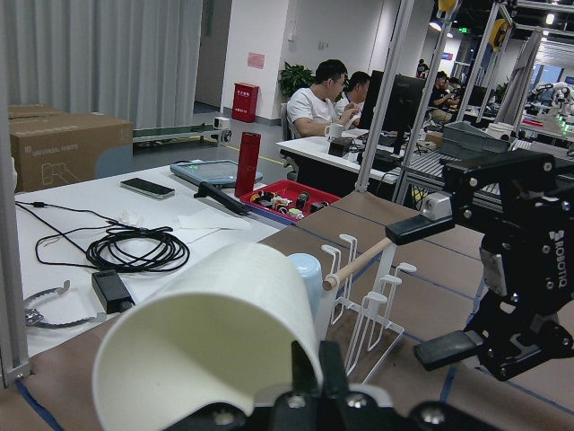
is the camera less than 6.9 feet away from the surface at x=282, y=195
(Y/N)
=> Y
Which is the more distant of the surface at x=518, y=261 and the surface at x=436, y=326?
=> the surface at x=436, y=326
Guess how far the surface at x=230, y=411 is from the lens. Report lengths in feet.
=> 0.3 feet
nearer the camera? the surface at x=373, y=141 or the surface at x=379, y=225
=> the surface at x=379, y=225
